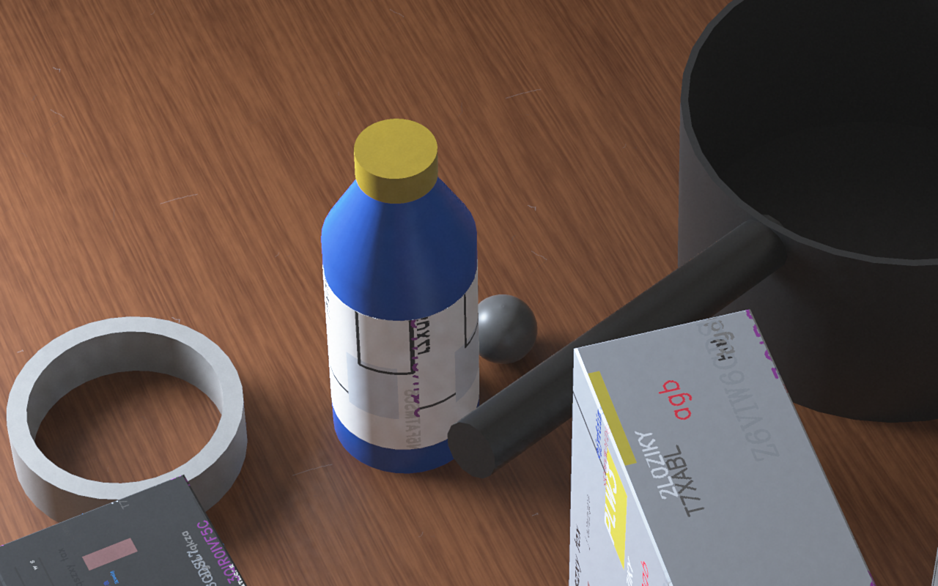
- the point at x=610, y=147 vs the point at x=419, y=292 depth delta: 0.2 metres.
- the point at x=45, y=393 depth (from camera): 1.3 metres.
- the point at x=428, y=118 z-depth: 1.4 metres.
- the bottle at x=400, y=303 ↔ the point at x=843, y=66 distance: 0.3 metres.
